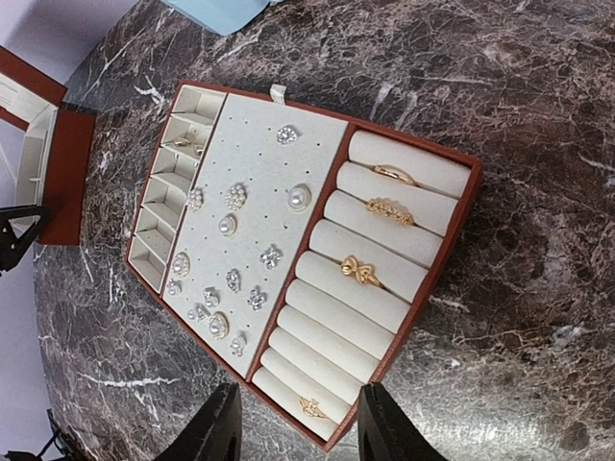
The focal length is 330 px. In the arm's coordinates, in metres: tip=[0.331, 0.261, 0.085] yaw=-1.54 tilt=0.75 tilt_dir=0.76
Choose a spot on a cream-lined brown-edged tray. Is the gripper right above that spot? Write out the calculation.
Cream-lined brown-edged tray: at (255, 167)
Where the gripper would land: (362, 355)
Offset right in the image ≈ -0.058 m
Offset up in the image ≈ 0.093 m
Image right, in the arm's axes = (cos(yaw), sin(yaw)) = (cos(-1.54), sin(-1.54)) = (0.031, -1.000)
Image up, in the arm's axes = (-sin(yaw), cos(yaw)) = (1.000, 0.031)
Move = offset right × image right + offset up × image up = -0.058 × (0.031, -1.000) + 0.093 × (1.000, 0.031) = (0.091, 0.061) m
Target = tip + move = (0.331, 0.261) + (0.091, 0.061) = (0.422, 0.322) m
Distance to move = √(0.091² + 0.061²) = 0.110 m
Lined up (within 0.02 m)? 0.110 ≥ 0.02, so no
